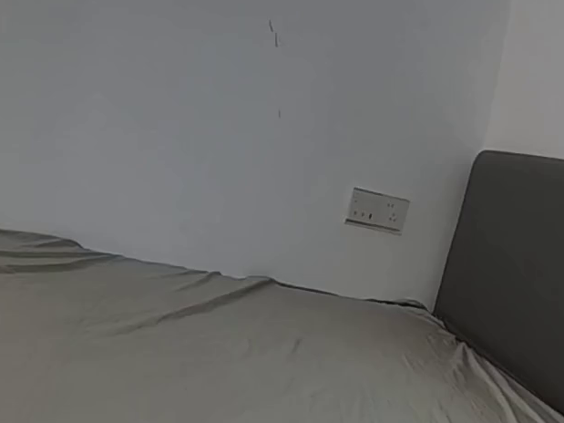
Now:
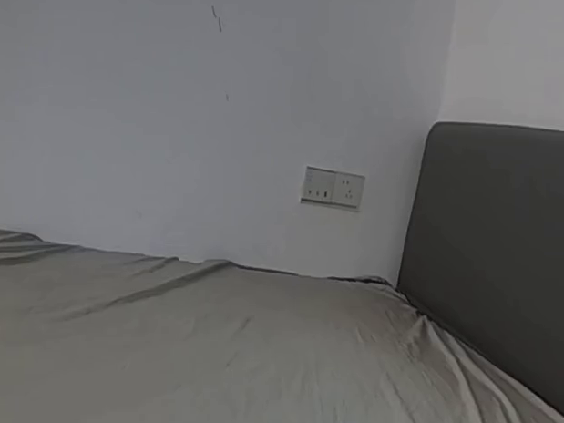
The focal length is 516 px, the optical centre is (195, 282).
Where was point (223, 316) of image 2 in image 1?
[274, 337]
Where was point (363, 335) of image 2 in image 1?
[409, 362]
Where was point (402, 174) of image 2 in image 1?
[444, 200]
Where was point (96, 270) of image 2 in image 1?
[140, 282]
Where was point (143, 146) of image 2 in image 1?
[191, 158]
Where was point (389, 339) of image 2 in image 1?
[434, 366]
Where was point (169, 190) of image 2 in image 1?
[215, 204]
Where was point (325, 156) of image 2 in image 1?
[371, 178]
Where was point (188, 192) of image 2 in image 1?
[233, 207]
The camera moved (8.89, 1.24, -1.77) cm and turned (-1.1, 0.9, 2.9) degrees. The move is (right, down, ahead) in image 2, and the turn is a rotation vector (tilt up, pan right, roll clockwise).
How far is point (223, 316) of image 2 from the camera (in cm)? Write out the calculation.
Same point in image 1: (274, 337)
Lens distortion: small
With the camera's turn undone = (274, 337) rotated by (1.1, -0.9, -2.9) degrees = (268, 323)
Parallax in x = 268 − 223 = 45 px
Pixels from centre = 268 − 195 = 73 px
Depth = (focal length × move right − pixels from centre × move ahead) / parallax = (516 × 8.89 − 73 × (-1.77)) / 45 = (4587.24 − (-129.21)) / 45 = 4716.45 / 45 = 104.8 cm
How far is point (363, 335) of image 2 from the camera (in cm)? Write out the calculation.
Same point in image 1: (409, 362)
Lens distortion: too large to triangulate
Depth by eye ≈ 104.3 cm
